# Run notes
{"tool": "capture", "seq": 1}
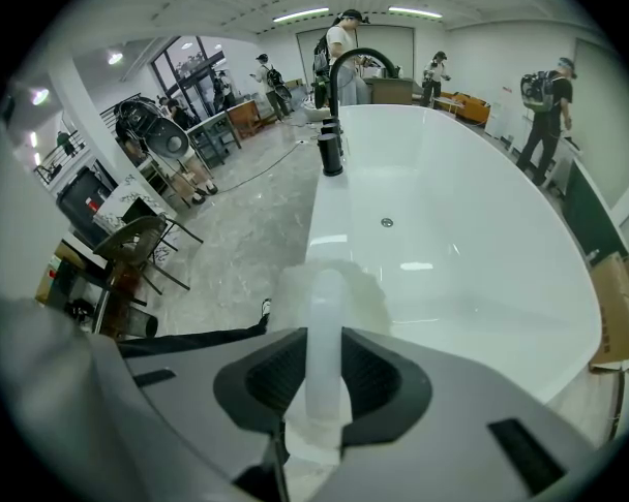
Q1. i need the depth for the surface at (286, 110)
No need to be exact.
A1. Approximately 3.3 metres

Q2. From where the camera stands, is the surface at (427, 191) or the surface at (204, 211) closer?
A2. The surface at (427, 191)

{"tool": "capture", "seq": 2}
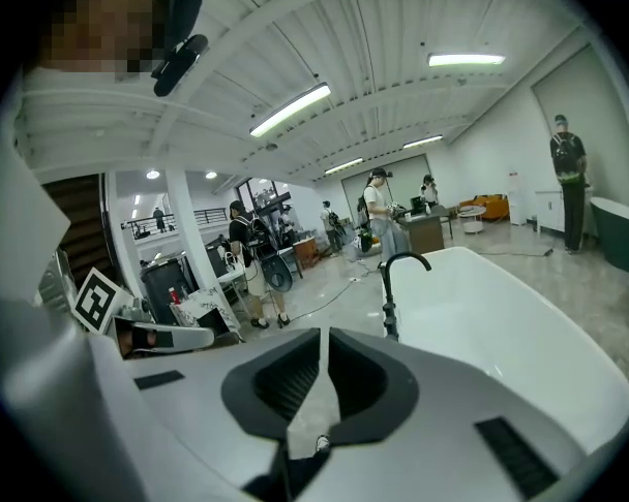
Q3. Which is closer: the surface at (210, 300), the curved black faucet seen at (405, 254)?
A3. The curved black faucet seen at (405, 254)

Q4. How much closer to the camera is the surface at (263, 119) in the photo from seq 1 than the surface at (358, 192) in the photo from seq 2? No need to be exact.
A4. 1.9 metres

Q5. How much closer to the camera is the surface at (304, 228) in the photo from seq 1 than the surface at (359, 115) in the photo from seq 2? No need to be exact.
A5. 1.4 metres

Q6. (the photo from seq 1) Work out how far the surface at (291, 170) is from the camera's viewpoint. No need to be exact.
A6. Approximately 1.6 metres

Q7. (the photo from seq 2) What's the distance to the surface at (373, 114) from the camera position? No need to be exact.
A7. Approximately 2.4 metres

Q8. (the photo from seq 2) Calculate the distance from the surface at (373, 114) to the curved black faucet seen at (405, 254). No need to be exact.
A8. Approximately 3.4 metres

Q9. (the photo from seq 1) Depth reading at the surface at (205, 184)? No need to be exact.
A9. Approximately 1.7 metres

